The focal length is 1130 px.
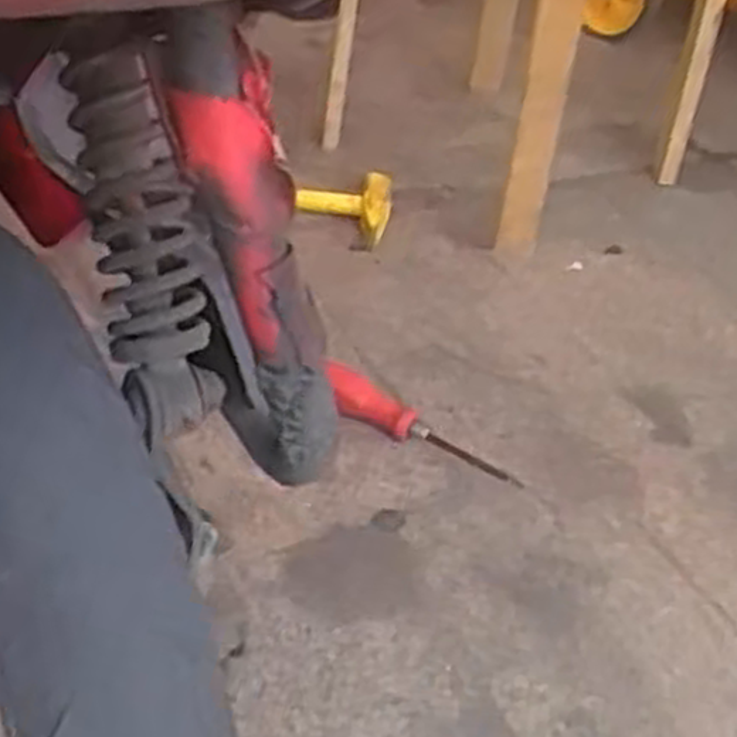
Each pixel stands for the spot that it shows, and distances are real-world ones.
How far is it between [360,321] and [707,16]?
1.808 feet

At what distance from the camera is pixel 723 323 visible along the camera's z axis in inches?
45.35

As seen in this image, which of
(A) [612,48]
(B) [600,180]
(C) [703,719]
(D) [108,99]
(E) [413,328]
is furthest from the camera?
(A) [612,48]

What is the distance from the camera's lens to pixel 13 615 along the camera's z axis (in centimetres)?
32.7

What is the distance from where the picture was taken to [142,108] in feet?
1.390

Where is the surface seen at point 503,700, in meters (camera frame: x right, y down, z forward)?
(0.086, 0.212, 0.752)

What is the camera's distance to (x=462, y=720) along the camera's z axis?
29.11 inches

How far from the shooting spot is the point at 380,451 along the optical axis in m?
0.917

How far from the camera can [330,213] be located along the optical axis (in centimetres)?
119.6

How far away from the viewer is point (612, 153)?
1443 mm

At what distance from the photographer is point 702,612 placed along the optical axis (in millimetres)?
840

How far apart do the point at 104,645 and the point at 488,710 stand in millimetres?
469

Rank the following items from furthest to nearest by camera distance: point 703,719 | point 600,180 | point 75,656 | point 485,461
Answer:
point 600,180 > point 485,461 > point 703,719 > point 75,656

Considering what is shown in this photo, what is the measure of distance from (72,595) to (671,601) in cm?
60.9

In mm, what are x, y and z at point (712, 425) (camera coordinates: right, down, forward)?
(297, 48, 1015)

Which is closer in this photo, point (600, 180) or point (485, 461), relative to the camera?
point (485, 461)

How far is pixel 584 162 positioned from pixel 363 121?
0.280 metres

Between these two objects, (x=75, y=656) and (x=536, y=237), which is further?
(x=536, y=237)

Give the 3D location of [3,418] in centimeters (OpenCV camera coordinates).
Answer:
(-11.0, 1.5, 33.6)

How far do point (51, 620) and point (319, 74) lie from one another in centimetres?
124.5

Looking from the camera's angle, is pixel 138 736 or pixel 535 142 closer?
pixel 138 736

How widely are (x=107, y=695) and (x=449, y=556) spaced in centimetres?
54.0

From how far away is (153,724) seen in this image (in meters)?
0.332
